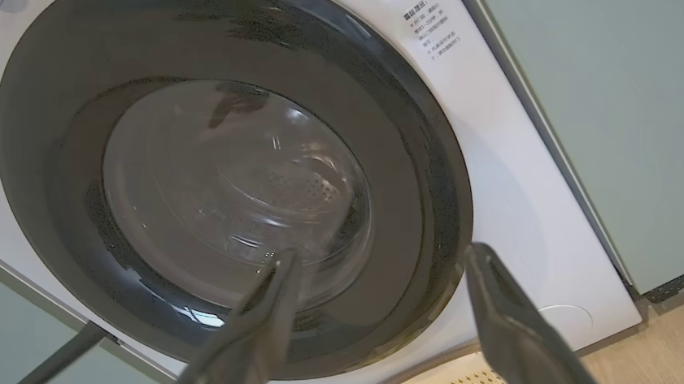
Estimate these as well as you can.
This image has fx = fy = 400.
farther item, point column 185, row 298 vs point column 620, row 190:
point column 185, row 298
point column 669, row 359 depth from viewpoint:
0.458 metres
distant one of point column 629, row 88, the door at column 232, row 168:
the door at column 232, row 168
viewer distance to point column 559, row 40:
0.332 metres
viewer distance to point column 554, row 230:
0.426 metres
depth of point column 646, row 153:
0.374 metres
